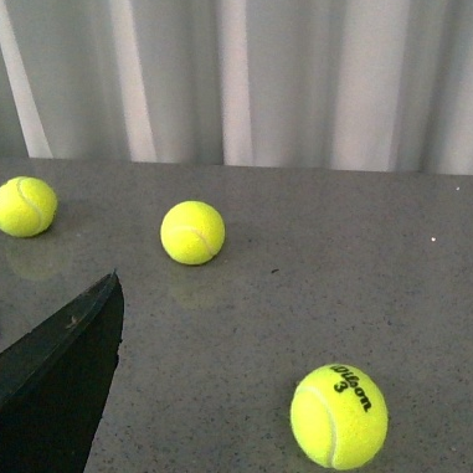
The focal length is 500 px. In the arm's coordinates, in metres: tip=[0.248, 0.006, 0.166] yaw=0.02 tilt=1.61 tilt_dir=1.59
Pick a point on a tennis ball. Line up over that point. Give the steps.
Tennis ball: pixel (339, 417)
Where the gripper would land: below the image
Offset right in the image ~ 0.026 m
Offset up in the image ~ 0.130 m
Image right, in the arm's axes = (cos(yaw), sin(yaw)) = (cos(0.02), sin(0.02)) = (1.000, 0.020)
Image up, in the arm's axes = (-sin(yaw), cos(yaw)) = (-0.020, 1.000)
Move = offset right * image right + offset up * image up = 0.026 * (1.000, 0.020) + 0.130 * (-0.020, 1.000) = (0.023, 0.131) m
Target = tip + move = (0.248, 0.006) + (0.023, 0.131) = (0.271, 0.137) m
Distance to move = sqrt(0.023**2 + 0.131**2) = 0.133 m
Lined up before the move (within 0.02 m)? 0.133 >= 0.02, so no
